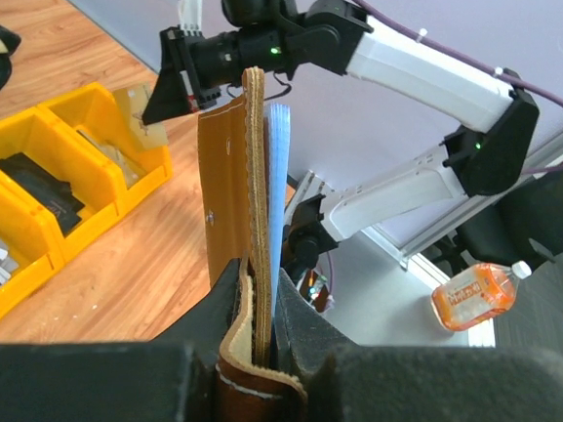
(1) What's the span of the orange bottle along its longest direction? (in millimeters) Leave out the unit.
Solution: 202
(2) How much jaw opening does the orange bottle require? (in millimeters) Leave out the unit.
Solution: 105
